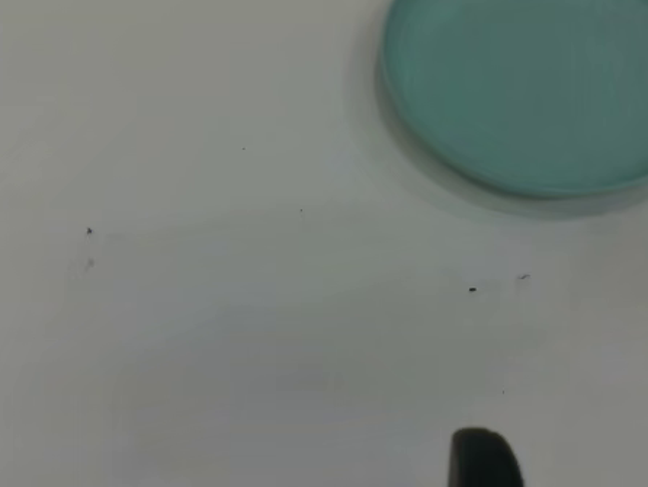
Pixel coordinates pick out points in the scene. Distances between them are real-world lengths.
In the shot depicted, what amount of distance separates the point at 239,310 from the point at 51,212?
123mm

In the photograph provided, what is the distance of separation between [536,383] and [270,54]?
256 millimetres

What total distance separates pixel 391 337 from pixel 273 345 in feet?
0.202

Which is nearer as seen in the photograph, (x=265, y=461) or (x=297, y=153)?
(x=265, y=461)

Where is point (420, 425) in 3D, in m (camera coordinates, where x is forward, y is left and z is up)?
(0.438, -0.048, -0.090)

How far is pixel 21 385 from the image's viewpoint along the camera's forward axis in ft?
1.491

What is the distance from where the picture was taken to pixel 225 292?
0.477 m

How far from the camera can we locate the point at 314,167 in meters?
0.513

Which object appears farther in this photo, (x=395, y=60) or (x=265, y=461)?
(x=395, y=60)

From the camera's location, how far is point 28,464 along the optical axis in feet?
1.427

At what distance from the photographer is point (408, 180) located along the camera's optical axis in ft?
1.663

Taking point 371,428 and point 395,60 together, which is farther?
point 395,60

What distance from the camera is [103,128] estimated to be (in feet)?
1.737

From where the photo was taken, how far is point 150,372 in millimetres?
456

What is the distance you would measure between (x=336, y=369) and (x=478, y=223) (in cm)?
11.7

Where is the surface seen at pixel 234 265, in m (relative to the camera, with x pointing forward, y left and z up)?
(0.484, 0.049, -0.012)

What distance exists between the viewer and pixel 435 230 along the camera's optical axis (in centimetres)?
49.1

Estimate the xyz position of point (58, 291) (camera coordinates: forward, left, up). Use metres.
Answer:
(0.479, 0.142, -0.026)

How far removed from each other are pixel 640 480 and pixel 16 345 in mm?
320

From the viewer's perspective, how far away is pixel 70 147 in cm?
52.4

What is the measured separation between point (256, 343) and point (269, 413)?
39 millimetres
